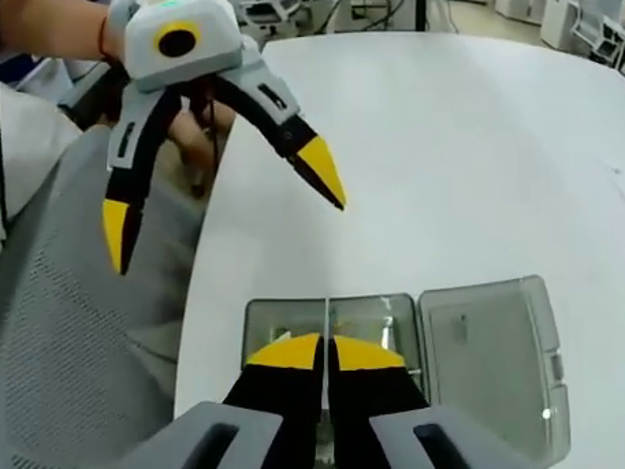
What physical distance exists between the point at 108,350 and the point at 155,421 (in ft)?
0.254

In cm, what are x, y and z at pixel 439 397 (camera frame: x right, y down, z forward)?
(8.3, 11.3, 16.0)

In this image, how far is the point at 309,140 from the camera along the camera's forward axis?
183 millimetres

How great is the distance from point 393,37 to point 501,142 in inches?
15.52

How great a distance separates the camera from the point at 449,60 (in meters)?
0.442

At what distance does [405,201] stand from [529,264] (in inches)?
5.76

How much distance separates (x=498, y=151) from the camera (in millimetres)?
303

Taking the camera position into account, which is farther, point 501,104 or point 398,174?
point 501,104

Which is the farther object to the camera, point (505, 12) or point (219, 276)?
point (505, 12)

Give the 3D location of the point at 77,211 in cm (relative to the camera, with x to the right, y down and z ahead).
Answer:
(-20.5, -1.4, 19.0)

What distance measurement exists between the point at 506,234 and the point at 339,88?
0.328 meters

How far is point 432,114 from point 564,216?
0.227 metres

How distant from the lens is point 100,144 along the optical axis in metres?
0.204

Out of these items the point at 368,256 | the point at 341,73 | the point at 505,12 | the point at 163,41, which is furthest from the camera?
the point at 505,12

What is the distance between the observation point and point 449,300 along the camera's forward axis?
0.193m

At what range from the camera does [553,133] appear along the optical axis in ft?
1.012

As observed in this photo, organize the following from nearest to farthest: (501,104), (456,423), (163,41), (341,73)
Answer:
(456,423)
(163,41)
(501,104)
(341,73)

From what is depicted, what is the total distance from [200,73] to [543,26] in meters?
4.107

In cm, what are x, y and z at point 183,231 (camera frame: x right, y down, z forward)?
(-13.9, -0.1, 29.2)

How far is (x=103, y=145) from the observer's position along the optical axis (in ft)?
0.677

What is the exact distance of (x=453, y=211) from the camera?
269 mm

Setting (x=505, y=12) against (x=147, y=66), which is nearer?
(x=147, y=66)

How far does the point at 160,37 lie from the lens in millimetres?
116
